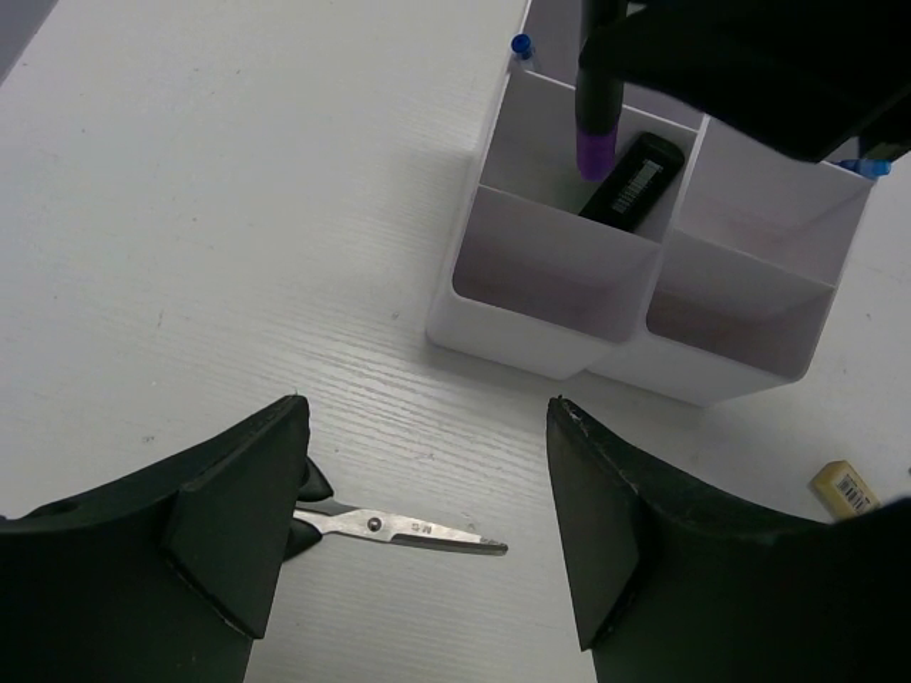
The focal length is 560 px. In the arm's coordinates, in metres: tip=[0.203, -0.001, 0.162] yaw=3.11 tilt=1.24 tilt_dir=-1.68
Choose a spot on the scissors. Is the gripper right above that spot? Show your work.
Scissors: pixel (318, 515)
Going straight down, the gripper lands at: (367, 476)
Error right in the picture: about -0.024 m
Error up in the picture: about -0.021 m
Picture right, in the arm's axes = (cos(yaw), sin(yaw)) = (cos(3.11), sin(3.11)) = (-1.000, 0.032)
Picture up, in the arm's axes = (-sin(yaw), cos(yaw)) = (-0.032, -1.000)
Move = error right * picture right + error up * picture up = -0.024 * (-1.000, 0.032) + (-0.021) * (-0.032, -1.000) = (0.025, 0.020) m
Target = tip + move = (0.203, -0.001) + (0.025, 0.020) = (0.228, 0.019) m
Distance to move = sqrt(0.025^2 + 0.020^2) = 0.032 m
Lined up (within 0.02 m)? 0.032 >= 0.02, so no
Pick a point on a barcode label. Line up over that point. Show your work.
Barcode label: pixel (649, 170)
Going straight down, the gripper lands at: (367, 476)
Error right in the picture: about 0.116 m
Error up in the picture: about 0.135 m
Picture right, in the arm's axes = (cos(yaw), sin(yaw)) = (cos(3.11), sin(3.11)) = (-1.000, 0.032)
Picture up, in the arm's axes = (-sin(yaw), cos(yaw)) = (-0.032, -1.000)
Move = error right * picture right + error up * picture up = 0.116 * (-1.000, 0.032) + 0.135 * (-0.032, -1.000) = (-0.120, -0.131) m
Target = tip + move = (0.203, -0.001) + (-0.120, -0.131) = (0.083, -0.132) m
Distance to move = sqrt((-0.120)^2 + (-0.131)^2) = 0.178 m
Lined up already (within 0.02 m)? 0.178 >= 0.02, so no
